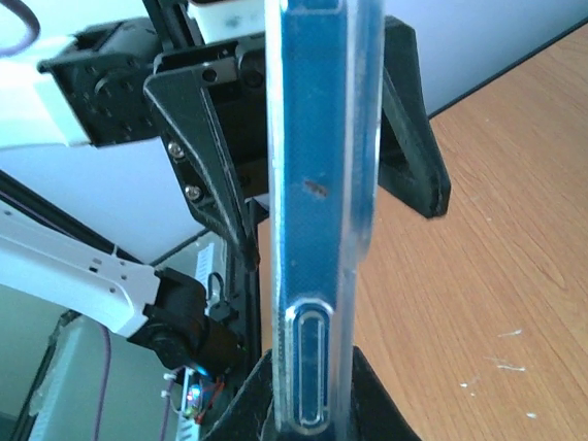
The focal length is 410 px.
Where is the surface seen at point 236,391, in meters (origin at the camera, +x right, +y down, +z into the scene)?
(-0.068, 0.203, 0.477)

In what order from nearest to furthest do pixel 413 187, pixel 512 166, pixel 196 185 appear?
pixel 413 187 → pixel 196 185 → pixel 512 166

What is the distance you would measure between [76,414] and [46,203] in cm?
35.8

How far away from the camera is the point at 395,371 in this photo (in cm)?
38.2

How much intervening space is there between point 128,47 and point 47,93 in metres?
0.06

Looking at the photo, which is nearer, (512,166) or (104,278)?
(104,278)

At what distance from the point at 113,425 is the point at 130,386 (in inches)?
2.17

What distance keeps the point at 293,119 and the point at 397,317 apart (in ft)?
1.31

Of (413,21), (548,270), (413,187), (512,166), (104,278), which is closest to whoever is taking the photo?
(413,187)

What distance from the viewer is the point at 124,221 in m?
0.76

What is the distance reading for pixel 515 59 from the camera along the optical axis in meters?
0.61

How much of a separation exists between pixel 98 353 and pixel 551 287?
735 mm

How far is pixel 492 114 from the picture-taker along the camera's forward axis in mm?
511

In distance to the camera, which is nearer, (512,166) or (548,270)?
(548,270)

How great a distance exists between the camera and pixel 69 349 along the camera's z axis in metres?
0.82

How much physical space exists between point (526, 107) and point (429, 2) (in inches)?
8.01

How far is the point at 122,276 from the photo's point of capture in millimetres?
419

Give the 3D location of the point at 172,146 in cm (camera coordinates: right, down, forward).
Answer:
(-4.9, -3.0, 16.4)

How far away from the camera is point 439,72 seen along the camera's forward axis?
61.9cm

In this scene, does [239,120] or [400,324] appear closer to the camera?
[239,120]

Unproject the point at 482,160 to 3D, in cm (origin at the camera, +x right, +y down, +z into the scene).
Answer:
(22.6, -7.2, 47.6)

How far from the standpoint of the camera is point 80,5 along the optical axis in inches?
20.17

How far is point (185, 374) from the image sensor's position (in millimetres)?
548
